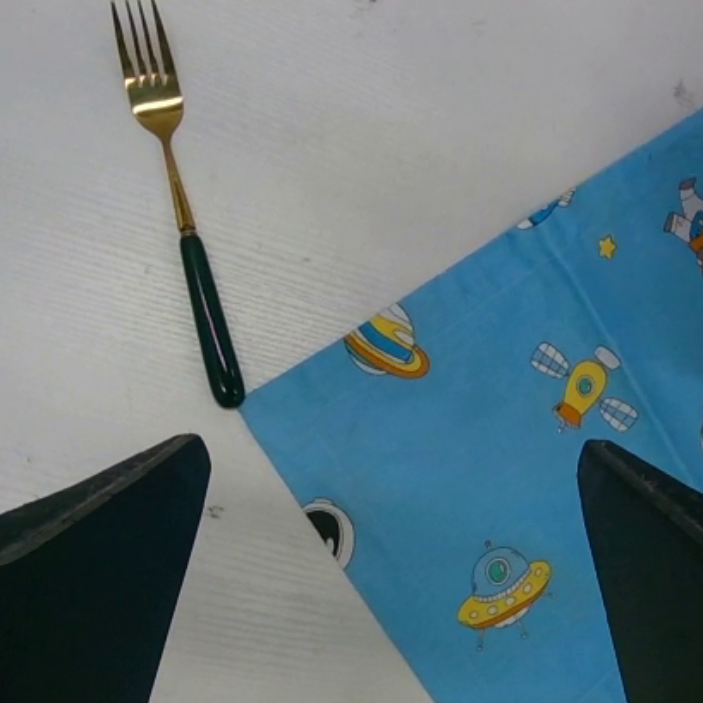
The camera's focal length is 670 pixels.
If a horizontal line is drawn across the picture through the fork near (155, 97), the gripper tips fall below it.
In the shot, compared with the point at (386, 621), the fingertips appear higher.
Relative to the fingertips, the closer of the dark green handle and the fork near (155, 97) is the dark green handle.
